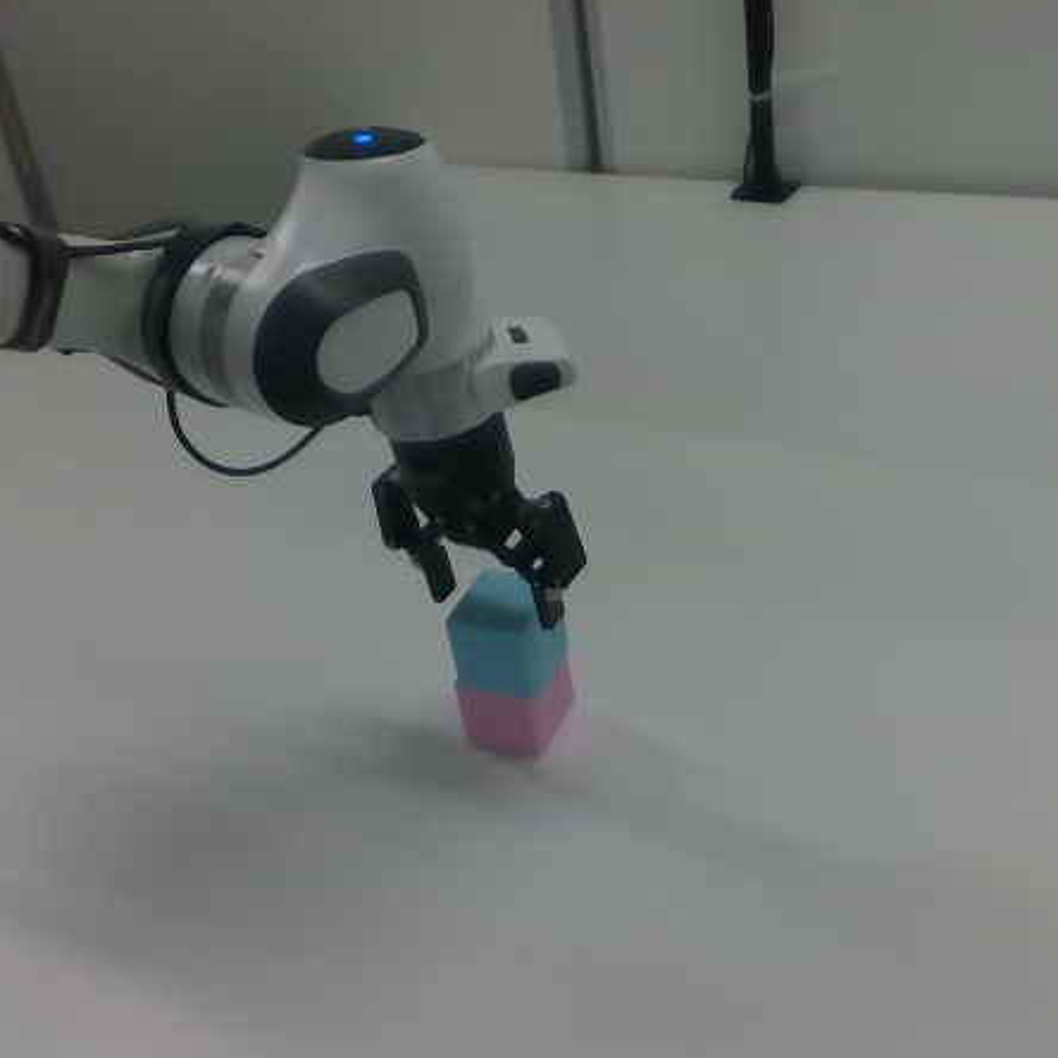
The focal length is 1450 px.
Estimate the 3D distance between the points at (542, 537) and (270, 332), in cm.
24.3
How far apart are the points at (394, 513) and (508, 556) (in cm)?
9.6
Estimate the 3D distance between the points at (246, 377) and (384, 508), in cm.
23.7
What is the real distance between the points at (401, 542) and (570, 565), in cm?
13.3
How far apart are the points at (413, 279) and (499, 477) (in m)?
0.162
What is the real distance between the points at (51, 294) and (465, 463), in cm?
26.2
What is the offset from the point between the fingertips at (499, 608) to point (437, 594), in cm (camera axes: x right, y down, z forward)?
-4.4, -0.9, 1.1
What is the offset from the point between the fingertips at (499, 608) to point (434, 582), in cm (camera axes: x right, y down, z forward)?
-4.5, -1.8, 0.6
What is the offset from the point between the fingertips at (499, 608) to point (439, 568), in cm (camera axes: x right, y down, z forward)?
-4.2, -2.8, 0.8
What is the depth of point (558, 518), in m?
0.916
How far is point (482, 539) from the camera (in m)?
0.934
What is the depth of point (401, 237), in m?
0.793
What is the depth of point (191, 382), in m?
0.803
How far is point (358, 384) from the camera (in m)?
0.775
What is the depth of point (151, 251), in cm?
80.7
